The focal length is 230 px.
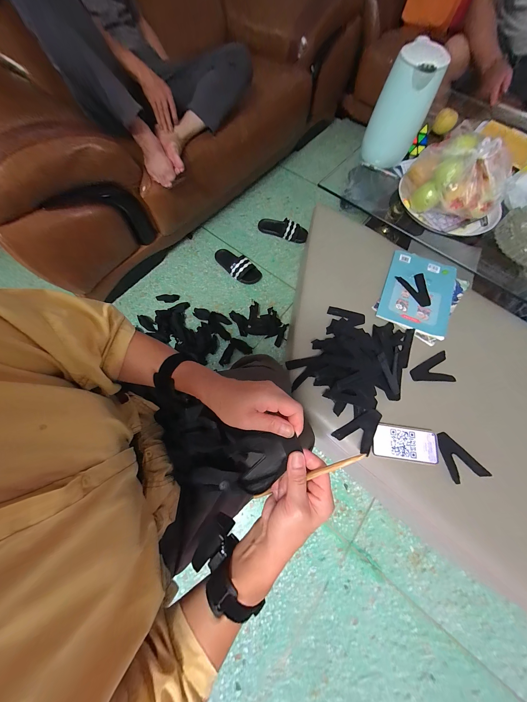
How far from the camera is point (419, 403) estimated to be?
1.851ft

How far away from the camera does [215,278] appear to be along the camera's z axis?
3.507 feet

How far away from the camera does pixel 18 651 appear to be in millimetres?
144

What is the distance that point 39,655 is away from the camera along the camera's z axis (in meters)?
0.15

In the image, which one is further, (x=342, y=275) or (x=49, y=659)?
(x=342, y=275)

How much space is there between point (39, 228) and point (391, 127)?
42.78 inches

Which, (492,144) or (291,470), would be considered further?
(492,144)

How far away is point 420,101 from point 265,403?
3.112 feet

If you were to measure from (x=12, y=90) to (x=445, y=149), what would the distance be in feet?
4.30

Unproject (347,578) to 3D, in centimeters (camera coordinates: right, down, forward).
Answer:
(27.4, 73.6, 73.7)

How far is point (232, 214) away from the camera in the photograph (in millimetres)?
1183

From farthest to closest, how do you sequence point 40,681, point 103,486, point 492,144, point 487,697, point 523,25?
point 523,25, point 487,697, point 492,144, point 103,486, point 40,681

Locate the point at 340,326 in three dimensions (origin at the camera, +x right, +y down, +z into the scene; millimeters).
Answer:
(202, -66, 594)

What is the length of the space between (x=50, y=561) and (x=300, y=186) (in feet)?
4.96

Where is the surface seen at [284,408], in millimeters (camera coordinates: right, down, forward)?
(25, 66, 261)

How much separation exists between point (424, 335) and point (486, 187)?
44.6 cm

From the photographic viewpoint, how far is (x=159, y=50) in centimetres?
76.0

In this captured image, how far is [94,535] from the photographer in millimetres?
206

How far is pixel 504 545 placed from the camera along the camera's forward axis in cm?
57.8

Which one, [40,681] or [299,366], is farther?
[299,366]

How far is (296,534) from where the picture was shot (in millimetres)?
241

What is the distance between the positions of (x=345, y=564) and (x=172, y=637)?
2.414 feet

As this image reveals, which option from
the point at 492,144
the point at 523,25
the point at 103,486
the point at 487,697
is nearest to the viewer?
the point at 103,486
